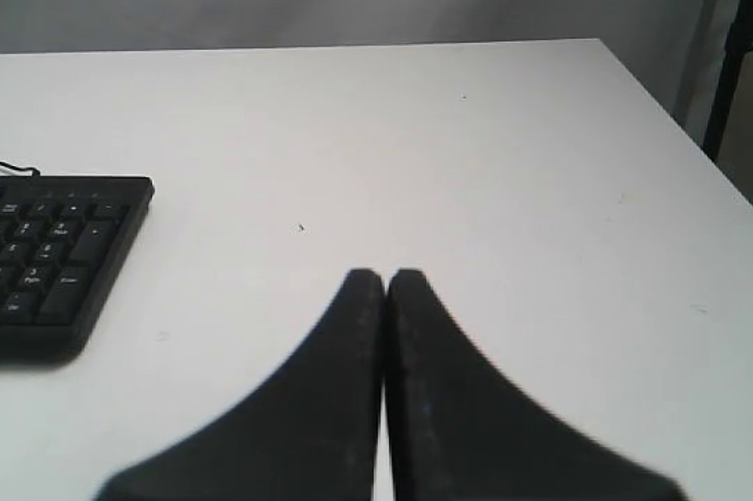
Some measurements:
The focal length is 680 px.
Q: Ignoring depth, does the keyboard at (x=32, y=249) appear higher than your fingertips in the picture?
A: Yes.
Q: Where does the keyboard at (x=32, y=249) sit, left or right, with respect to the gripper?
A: Left.
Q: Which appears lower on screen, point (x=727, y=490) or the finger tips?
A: Point (x=727, y=490).
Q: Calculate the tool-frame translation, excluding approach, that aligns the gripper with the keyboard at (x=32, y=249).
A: Left: 19 centimeters, down: 11 centimeters.
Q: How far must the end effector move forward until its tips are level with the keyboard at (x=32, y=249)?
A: About 25 centimeters.
